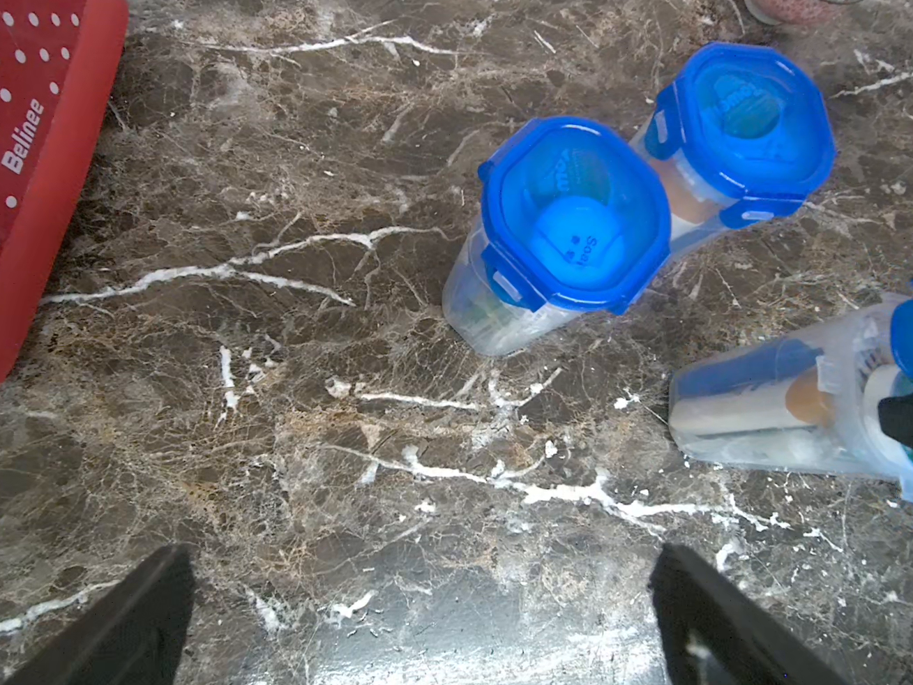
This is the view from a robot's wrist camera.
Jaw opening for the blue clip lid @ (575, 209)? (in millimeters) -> 86 millimeters
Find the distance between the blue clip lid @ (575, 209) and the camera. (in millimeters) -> 202 millimeters
